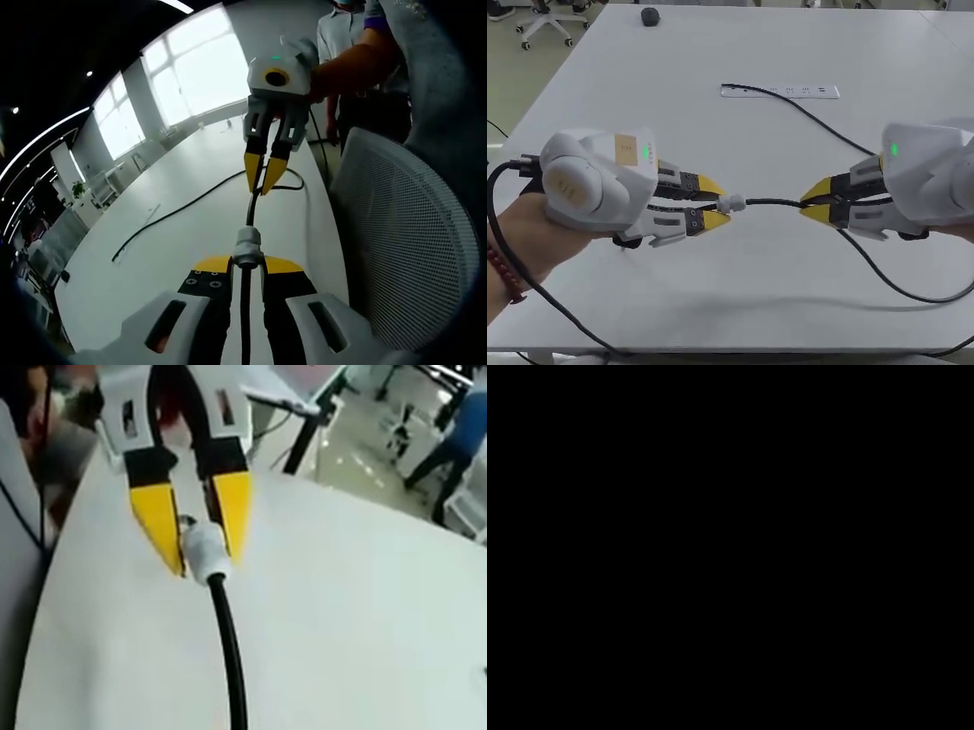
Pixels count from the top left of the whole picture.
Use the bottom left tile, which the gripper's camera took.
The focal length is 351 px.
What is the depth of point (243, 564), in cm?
42.4
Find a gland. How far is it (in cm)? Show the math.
Position in the image: (203, 552)
Endpoints: (186, 556), (225, 546)
Size in pixels = sqrt((225 - 186)^2 + (556 - 546)^2) = 40 px
True size: about 1.9 cm
Depth = focal length * true size / size in pixels = 351 * 1.9 / 40 = 16.7 cm
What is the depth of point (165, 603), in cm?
33.9
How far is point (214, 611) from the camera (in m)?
0.35
